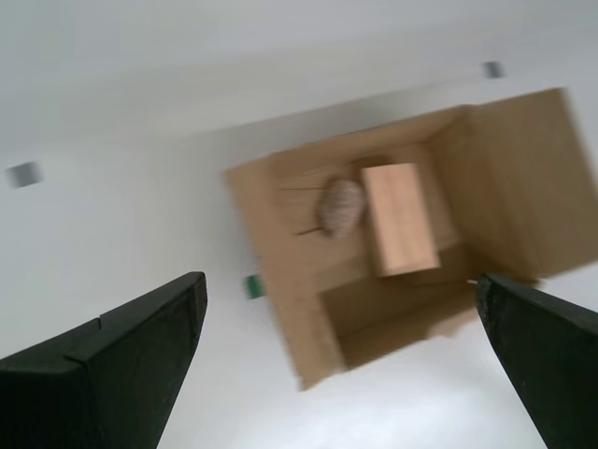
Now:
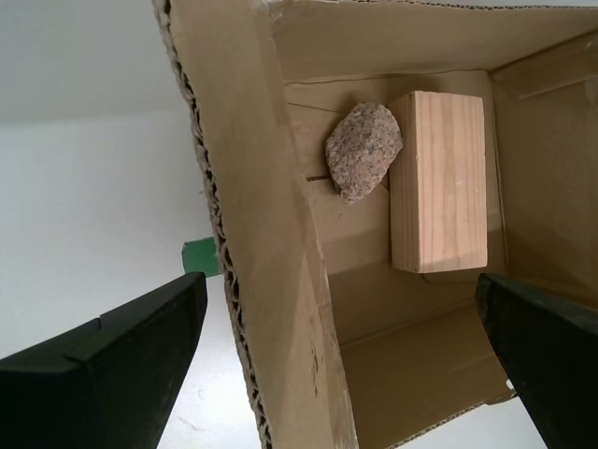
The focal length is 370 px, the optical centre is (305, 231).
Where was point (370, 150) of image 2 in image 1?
[344, 207]
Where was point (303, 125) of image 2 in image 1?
[304, 200]
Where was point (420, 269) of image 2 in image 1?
[388, 273]
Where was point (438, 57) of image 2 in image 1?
[377, 146]
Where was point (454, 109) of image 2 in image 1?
[394, 174]
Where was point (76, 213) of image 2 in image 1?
[187, 267]
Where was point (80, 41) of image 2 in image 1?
[183, 179]
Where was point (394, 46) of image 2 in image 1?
[342, 150]
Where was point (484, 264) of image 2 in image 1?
[435, 265]
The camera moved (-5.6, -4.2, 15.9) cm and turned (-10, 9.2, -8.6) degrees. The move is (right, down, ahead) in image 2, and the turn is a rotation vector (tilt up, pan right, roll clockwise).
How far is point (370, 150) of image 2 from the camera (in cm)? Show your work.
Same point in image 1: (344, 207)
Lens distortion: small
Without the rotation = (344, 207) rotated by (10, -9.2, 8.6) degrees = (293, 143)
Disparity in x = 293 - 370 = -77 px
Pixels from centre = 293 - 305 = -12 px
Depth = (focal length * move right - pixels from centre * move ahead) / disparity = (370 * (-5.6) - (-12) * 15.9) / (-77) = (-2072 - (-190.8)) / (-77) = -1881.2 / (-77) = 24.4 cm
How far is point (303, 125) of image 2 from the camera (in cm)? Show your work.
Same point in image 1: (304, 200)
Lens distortion: small
Without the rotation = (304, 200) rotated by (10, -9.2, 8.6) degrees = (253, 128)
Disparity in x = 253 - 303 = -50 px
Pixels from centre = 253 - 305 = -52 px
Depth = (focal length * move right - pixels from centre * move ahead) / disparity = (370 * (-5.6) - (-52) * 15.9) / (-50) = (-2072 - (-826.8)) / (-50) = -1245.2 / (-50) = 24.9 cm
